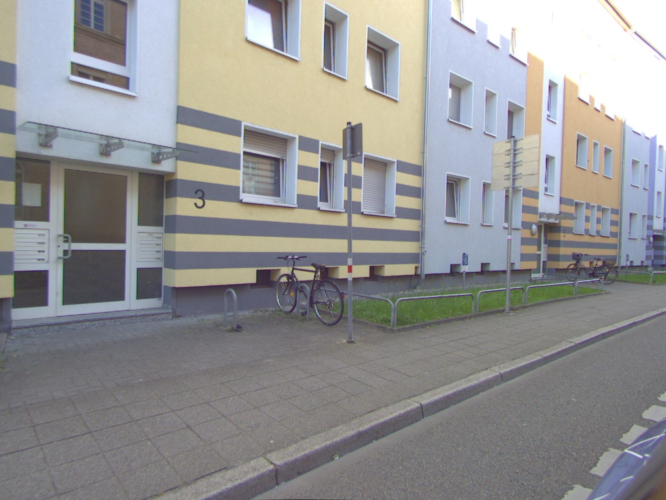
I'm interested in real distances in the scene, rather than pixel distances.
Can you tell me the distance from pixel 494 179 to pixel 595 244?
13556 millimetres

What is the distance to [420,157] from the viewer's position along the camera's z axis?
36.0 feet

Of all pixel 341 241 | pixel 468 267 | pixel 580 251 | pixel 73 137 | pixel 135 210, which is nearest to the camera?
pixel 73 137

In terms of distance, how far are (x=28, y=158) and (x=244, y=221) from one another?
3.25 meters

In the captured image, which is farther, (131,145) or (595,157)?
(595,157)

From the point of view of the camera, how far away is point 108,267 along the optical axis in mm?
6006

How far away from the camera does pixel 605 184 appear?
2019 cm

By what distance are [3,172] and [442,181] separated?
9.87m

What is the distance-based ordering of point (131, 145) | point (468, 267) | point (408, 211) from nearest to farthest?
point (131, 145) → point (408, 211) → point (468, 267)

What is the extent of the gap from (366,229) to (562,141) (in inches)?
461

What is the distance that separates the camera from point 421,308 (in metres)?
7.90

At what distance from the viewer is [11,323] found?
500 cm

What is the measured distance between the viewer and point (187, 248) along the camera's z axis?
6501mm

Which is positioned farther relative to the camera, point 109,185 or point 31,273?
point 109,185

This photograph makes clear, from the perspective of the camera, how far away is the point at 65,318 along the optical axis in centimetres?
546

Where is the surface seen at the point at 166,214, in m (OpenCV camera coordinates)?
(-2.75, -0.55, 6.63)

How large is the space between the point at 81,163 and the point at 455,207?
10377 millimetres

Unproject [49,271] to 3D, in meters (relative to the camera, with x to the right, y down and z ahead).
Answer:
(-3.95, 0.29, 5.52)

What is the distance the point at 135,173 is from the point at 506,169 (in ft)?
23.7

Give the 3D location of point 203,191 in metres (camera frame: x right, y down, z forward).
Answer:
(-2.13, -0.93, 6.65)

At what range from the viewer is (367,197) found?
10027 millimetres

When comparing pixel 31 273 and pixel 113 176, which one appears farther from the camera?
pixel 113 176

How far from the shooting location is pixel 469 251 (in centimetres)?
1270
